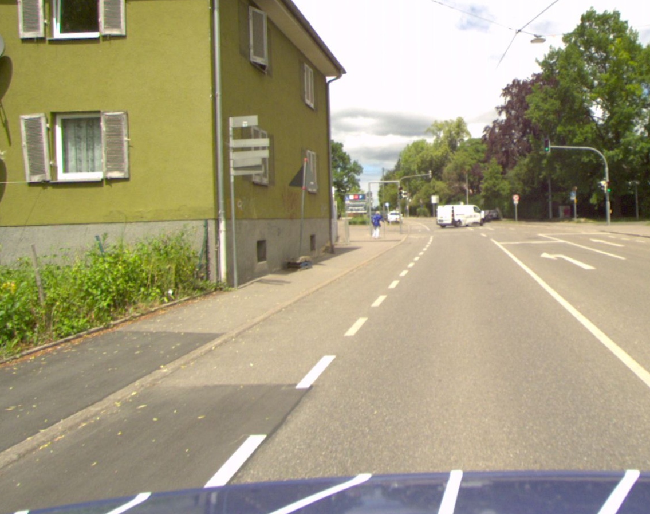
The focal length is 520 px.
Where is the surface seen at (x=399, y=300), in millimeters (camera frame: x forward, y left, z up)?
(9740, -1458, -804)

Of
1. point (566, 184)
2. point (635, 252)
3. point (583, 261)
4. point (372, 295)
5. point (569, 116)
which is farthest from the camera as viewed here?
point (566, 184)

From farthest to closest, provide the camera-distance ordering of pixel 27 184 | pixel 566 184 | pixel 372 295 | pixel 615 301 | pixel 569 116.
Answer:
pixel 566 184 > pixel 569 116 > pixel 27 184 > pixel 372 295 > pixel 615 301

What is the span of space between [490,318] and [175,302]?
5388 mm

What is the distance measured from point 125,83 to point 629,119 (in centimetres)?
3870

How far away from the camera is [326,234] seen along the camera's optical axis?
1873 cm

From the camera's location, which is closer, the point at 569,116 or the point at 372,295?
the point at 372,295

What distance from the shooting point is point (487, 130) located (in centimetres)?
7167

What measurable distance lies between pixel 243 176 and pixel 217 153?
631 millimetres

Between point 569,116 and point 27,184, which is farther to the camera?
point 569,116

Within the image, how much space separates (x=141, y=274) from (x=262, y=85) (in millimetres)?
5829

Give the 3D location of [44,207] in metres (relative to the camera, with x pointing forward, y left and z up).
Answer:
(11.60, 5.07, 1.02)

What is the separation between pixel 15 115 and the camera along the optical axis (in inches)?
456

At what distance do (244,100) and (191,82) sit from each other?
176 cm

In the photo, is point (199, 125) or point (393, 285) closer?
point (199, 125)

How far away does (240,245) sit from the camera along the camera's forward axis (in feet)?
39.4

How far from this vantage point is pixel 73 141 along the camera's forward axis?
11.7m

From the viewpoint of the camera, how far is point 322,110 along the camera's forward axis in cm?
1847

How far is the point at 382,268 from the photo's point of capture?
1538 cm

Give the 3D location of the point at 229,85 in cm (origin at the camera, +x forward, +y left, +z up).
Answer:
(1151, 183, 362)

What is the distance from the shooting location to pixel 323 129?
60.9 ft

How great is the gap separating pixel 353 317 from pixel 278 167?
675 centimetres

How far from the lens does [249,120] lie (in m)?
12.5
